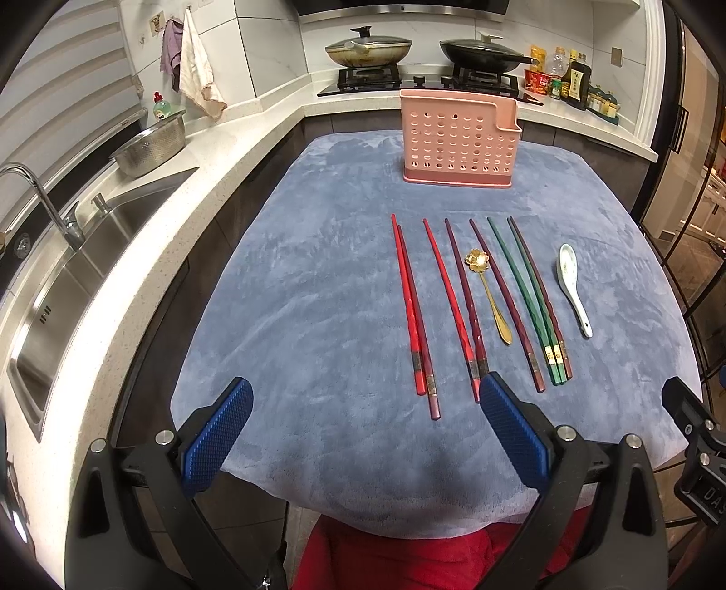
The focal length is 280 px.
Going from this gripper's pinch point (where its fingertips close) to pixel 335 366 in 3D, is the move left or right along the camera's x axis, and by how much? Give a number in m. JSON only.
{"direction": "left", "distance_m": 0.026}

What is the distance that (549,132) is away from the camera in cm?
62.0

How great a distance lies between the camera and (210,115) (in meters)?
0.67

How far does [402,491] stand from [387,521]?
0.03 meters

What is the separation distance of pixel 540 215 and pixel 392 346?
0.30 metres

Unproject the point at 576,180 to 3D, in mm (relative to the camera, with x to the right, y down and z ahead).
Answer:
(429, -231, 408)

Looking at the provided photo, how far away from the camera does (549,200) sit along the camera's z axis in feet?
1.21

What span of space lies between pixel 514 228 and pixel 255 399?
14.60 inches

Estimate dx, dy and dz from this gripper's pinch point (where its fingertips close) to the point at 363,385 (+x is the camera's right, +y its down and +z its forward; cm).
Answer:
(0.0, 4.5, 10.5)

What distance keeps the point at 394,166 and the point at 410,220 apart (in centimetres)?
16.2

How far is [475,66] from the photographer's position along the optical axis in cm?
67.3

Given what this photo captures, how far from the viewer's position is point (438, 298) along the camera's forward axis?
0.920ft

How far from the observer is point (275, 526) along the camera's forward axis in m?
0.56

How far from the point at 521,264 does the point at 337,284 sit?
220 millimetres

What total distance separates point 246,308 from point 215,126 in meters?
0.79

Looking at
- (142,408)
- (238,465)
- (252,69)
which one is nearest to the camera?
(238,465)

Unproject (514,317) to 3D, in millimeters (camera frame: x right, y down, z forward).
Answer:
(152, 23, 253)

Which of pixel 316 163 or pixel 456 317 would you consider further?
pixel 316 163

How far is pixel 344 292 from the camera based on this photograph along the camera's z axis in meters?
0.30

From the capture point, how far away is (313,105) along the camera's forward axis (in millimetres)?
667

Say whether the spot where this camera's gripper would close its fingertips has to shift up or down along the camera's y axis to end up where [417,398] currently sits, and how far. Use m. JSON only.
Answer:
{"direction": "down", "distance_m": 0.053}

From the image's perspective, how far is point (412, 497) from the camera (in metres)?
0.17

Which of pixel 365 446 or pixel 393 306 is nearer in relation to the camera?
pixel 365 446

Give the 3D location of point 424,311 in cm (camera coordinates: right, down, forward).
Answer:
(6.1, 1.7, 27.3)

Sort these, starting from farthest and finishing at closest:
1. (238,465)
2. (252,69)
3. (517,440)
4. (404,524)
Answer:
(252,69)
(238,465)
(404,524)
(517,440)

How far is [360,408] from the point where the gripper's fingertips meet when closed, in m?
0.11
